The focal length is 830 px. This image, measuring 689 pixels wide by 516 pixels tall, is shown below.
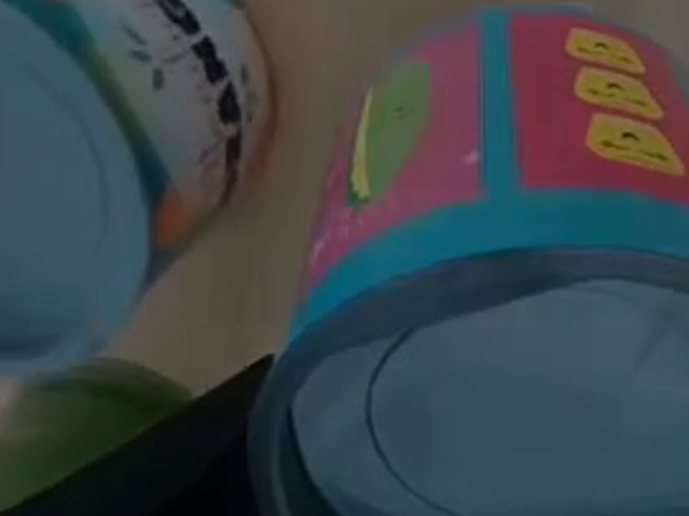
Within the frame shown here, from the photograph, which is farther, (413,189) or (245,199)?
(245,199)

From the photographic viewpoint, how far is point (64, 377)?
20.7cm

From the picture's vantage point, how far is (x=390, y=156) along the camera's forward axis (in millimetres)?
92

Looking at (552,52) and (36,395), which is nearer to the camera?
(552,52)

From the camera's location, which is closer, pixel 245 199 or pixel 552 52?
pixel 552 52

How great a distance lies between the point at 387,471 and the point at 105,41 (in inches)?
2.93

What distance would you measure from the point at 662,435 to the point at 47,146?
0.094 meters

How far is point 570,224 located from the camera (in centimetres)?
7.3

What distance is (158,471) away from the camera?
0.075 meters

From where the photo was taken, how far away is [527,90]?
3.59 inches

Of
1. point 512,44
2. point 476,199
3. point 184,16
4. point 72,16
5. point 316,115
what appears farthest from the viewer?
point 316,115

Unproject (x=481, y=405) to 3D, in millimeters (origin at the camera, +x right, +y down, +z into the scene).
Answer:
(16, 17, 94)

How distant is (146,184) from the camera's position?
0.413 ft

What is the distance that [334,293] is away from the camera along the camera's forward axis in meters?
0.080

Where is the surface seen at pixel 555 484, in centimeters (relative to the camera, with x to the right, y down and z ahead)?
(2.6, 2.8, 9.7)

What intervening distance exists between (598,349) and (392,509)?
0.034 metres

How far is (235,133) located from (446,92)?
66 mm

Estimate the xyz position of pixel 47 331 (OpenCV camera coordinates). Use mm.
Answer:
(-47, 12, 141)

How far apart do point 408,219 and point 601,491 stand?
0.142 ft

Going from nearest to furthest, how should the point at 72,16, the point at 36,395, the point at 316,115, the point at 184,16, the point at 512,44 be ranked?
1. the point at 512,44
2. the point at 72,16
3. the point at 184,16
4. the point at 316,115
5. the point at 36,395

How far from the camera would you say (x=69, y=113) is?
12.3 centimetres

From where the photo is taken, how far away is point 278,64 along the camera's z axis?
6.64 inches

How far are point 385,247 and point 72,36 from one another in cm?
6.6
